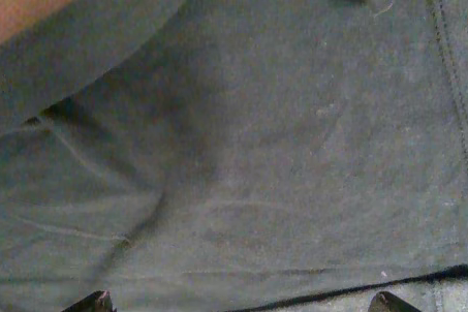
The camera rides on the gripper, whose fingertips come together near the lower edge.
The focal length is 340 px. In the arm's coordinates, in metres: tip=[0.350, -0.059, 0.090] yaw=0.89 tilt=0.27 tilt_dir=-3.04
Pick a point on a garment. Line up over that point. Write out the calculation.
Garment: pixel (275, 169)
Going straight down, the gripper lands at: (275, 205)
Offset right in the picture ~ -0.001 m
Offset up in the picture ~ 0.020 m
Picture right, in the arm's axes = (cos(yaw), sin(yaw)) = (cos(0.89), sin(0.89)) = (0.629, 0.777)
Picture up, in the arm's axes = (-sin(yaw), cos(yaw)) = (-0.777, 0.629)
Move = offset right * picture right + offset up * picture up = -0.001 * (0.629, 0.777) + 0.020 * (-0.777, 0.629) = (-0.016, 0.012) m
Target = tip + move = (0.350, -0.059) + (-0.016, 0.012) = (0.334, -0.047) m
Distance to move = sqrt((-0.016)**2 + 0.012**2) = 0.02000 m
Already lined up (within 0.02 m)? 0.02000 >= 0.02, so no
